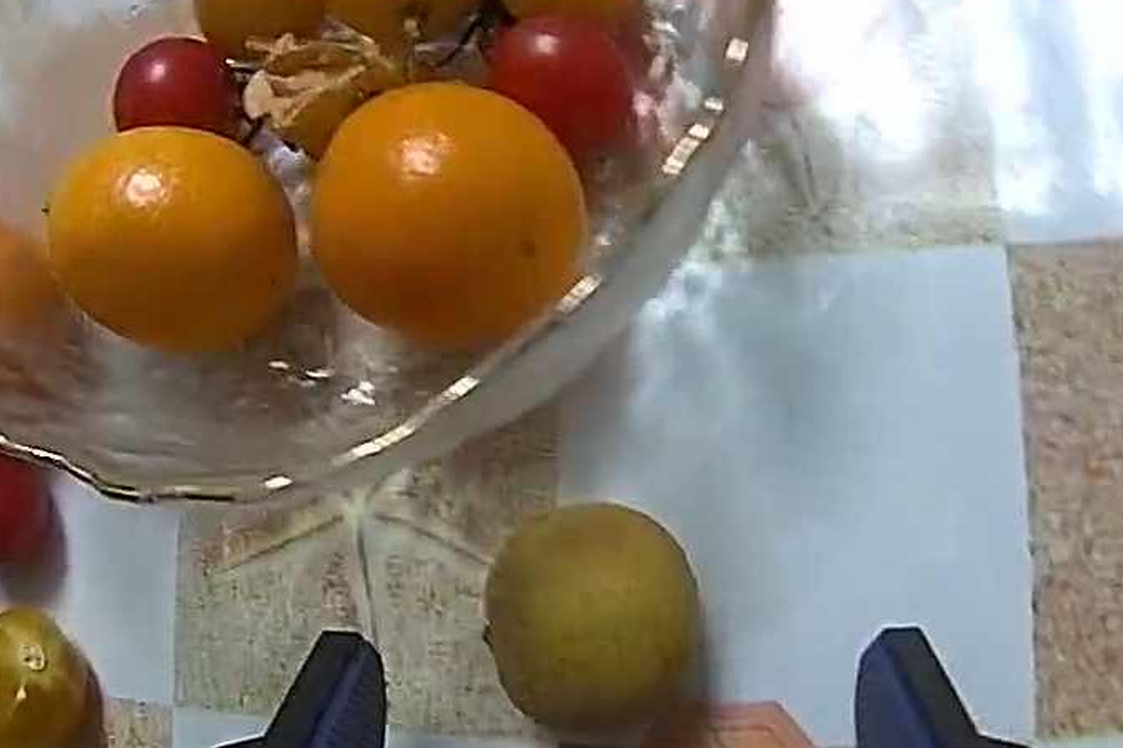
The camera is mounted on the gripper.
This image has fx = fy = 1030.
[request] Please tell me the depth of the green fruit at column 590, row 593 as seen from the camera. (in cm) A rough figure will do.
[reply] 11
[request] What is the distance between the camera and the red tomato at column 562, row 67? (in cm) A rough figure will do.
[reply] 13
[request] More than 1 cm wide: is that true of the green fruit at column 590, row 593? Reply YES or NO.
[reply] YES.
